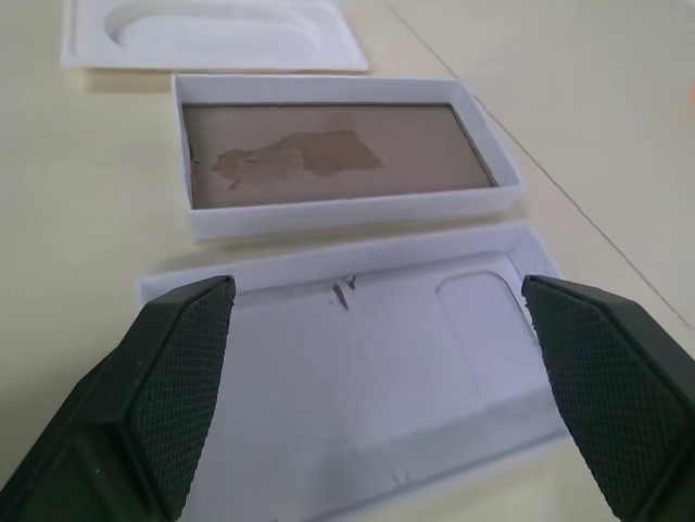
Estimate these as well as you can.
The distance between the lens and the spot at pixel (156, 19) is 26.6 cm.
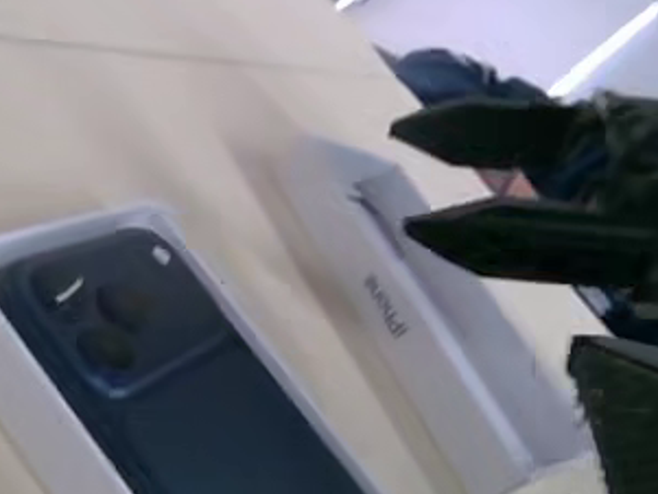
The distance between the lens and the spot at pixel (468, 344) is 40.0 cm.
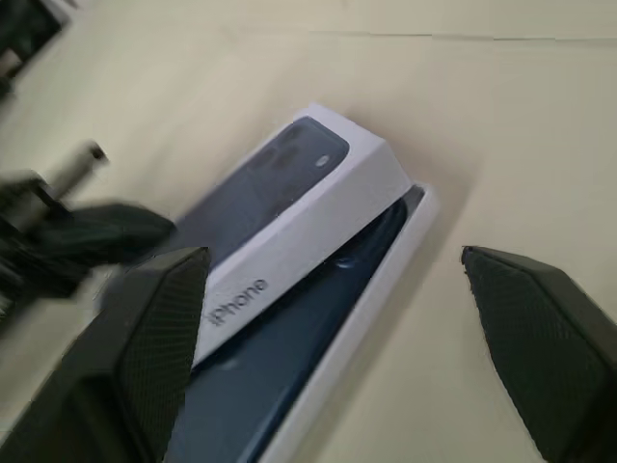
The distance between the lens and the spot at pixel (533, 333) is 7.2 cm.
